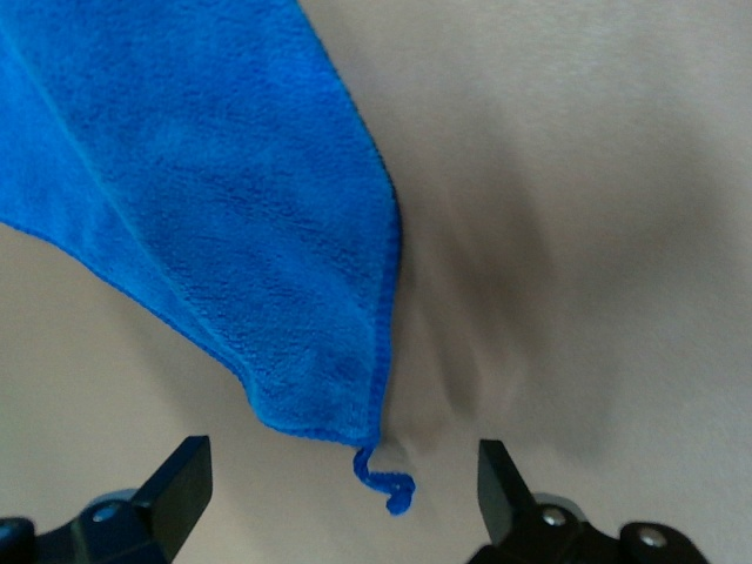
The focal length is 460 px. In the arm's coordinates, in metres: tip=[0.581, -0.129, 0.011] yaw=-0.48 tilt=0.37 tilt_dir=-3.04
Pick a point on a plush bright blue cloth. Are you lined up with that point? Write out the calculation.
Plush bright blue cloth: pixel (186, 146)
Where the gripper would land: (356, 436)
Offset right in the picture ≈ -0.057 m
Offset up in the picture ≈ 0.106 m
Picture right, in the arm's axes = (cos(yaw), sin(yaw)) = (cos(-0.48), sin(-0.48)) = (0.887, -0.462)
Picture up, in the arm's axes = (-sin(yaw), cos(yaw)) = (0.462, 0.887)
Move = offset right × picture right + offset up × picture up = -0.057 × (0.887, -0.462) + 0.106 × (0.462, 0.887) = (-0.002, 0.120) m
Target = tip + move = (0.581, -0.129) + (-0.002, 0.120) = (0.579, -0.009) m
Distance to move = √((-0.002)² + 0.120²) = 0.120 m
Lined up (within 0.02 m)? 0.120 ≥ 0.02, so no
